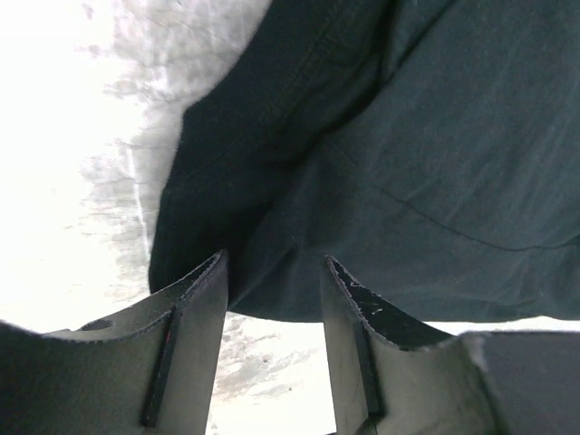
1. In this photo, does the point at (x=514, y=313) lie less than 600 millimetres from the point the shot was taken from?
yes
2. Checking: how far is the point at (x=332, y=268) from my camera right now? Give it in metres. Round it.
0.12 metres
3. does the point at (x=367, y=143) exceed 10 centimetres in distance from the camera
yes
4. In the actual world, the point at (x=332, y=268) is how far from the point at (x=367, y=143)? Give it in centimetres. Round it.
5 centimetres
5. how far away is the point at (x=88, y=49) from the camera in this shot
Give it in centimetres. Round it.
10 centimetres
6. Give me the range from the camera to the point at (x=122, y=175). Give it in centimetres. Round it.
13 centimetres
